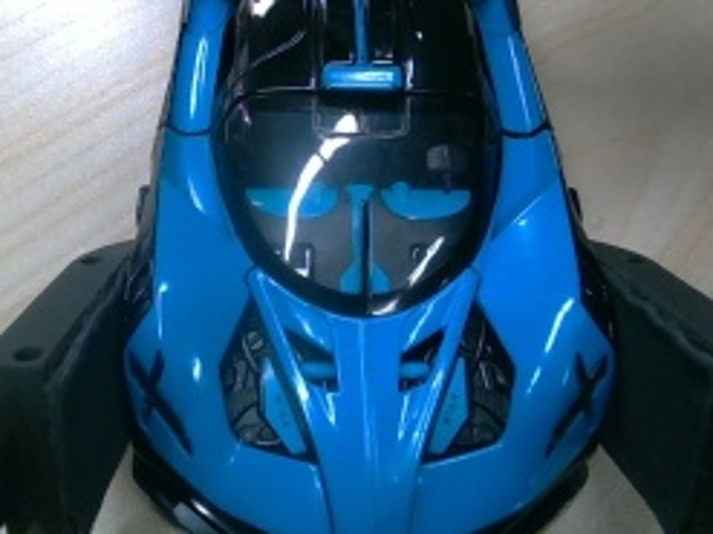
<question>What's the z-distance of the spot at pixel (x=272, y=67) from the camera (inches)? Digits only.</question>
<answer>3.3</answer>
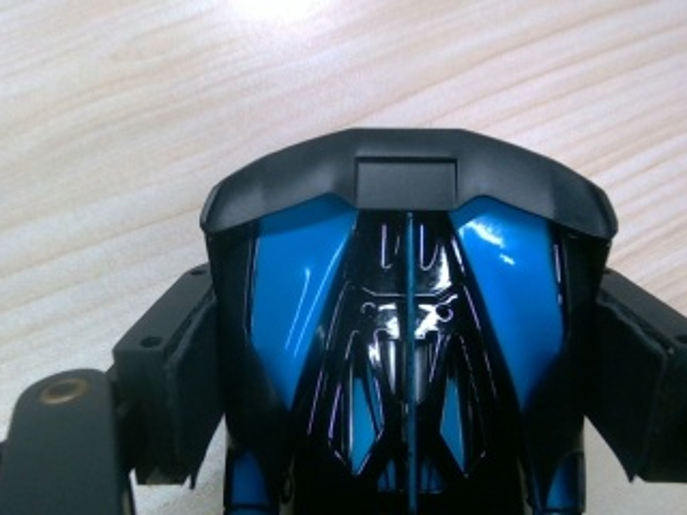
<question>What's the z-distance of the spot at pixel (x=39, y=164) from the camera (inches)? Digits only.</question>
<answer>5.5</answer>
